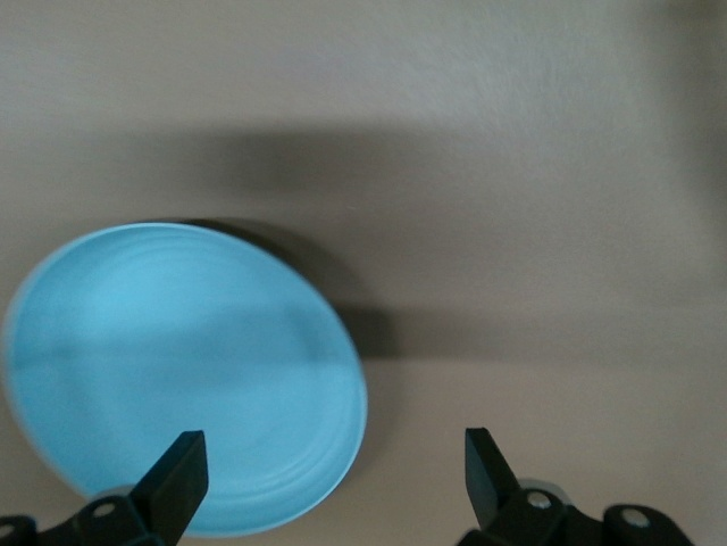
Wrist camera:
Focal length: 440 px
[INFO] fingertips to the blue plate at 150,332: 0.147 m
